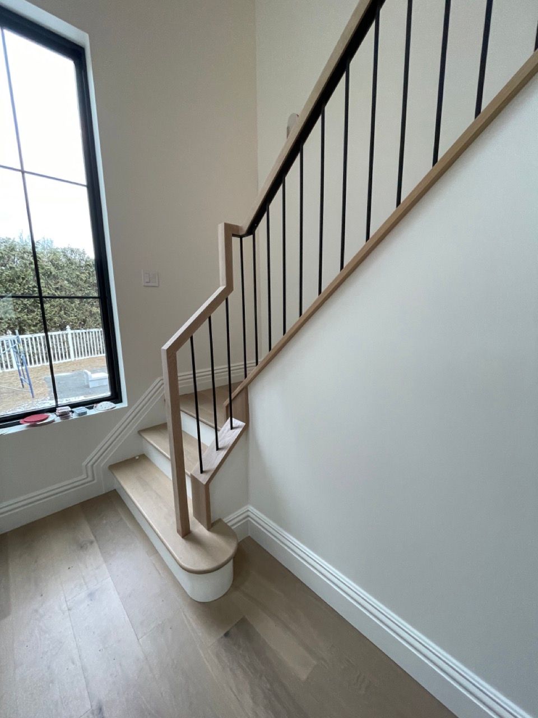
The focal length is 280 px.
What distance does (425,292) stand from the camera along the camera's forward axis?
31.1 inches

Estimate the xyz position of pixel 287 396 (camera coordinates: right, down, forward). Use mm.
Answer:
(82, 170, 1242)

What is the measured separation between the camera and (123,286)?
6.29 feet

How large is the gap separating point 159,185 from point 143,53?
2.57 ft

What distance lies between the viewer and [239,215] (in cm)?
249

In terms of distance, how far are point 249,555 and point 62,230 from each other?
2.24 m

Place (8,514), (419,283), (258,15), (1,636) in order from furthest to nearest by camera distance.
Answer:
1. (258,15)
2. (8,514)
3. (1,636)
4. (419,283)

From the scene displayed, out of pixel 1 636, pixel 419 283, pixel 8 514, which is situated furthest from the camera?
pixel 8 514

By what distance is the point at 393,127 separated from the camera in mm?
1630

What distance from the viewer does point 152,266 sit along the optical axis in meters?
2.03

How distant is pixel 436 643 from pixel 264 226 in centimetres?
270

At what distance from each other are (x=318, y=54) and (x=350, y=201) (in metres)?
1.08

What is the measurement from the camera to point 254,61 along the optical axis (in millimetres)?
2365

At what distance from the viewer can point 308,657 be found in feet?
3.40

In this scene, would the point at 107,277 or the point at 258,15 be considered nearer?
the point at 107,277

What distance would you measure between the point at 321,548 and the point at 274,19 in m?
3.63

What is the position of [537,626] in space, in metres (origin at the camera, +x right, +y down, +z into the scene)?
(0.70, 0.70, 0.72)

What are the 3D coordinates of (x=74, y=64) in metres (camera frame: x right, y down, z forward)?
(-1.21, -1.83, 1.72)

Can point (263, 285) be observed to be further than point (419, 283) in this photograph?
Yes

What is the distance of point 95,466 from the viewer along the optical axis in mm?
1898

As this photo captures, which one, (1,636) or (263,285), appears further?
(263,285)

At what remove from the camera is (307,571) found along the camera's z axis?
1.30 metres

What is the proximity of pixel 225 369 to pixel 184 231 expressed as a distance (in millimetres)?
1186
